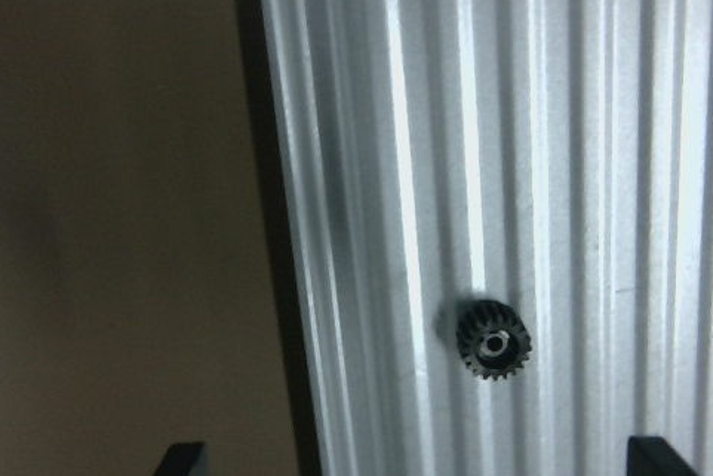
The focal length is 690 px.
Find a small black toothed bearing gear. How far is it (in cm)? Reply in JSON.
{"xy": [492, 332], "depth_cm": 20.8}
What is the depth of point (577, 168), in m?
0.20
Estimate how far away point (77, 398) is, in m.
0.22
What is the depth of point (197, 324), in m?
0.22
